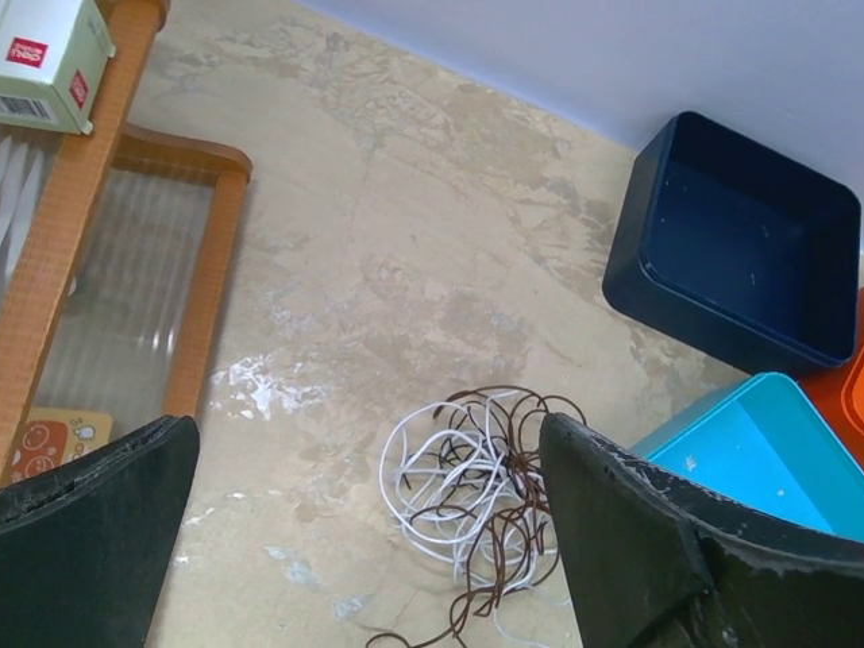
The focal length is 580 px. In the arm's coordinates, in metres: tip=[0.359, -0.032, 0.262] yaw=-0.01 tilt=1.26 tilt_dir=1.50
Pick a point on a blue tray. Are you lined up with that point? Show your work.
Blue tray: pixel (751, 444)
Where the gripper would land, going straight down: (303, 523)
Error right in the picture ~ 0.346 m
Error up in the picture ~ 0.066 m
Picture right, in the arm's axes = (cos(yaw), sin(yaw)) = (cos(-0.01), sin(-0.01)) = (1.000, -0.010)
Picture up, in the arm's axes = (-sin(yaw), cos(yaw)) = (0.010, 1.000)
Move = error right * picture right + error up * picture up = 0.346 * (1.000, -0.010) + 0.066 * (0.010, 1.000) = (0.347, 0.063) m
New position = tip + move = (0.359, -0.032) + (0.347, 0.063) = (0.706, 0.031) m
Length of the move = sqrt(0.347**2 + 0.063**2) = 0.353 m
Lined up (within 0.02 m)? 0.353 >= 0.02, so no
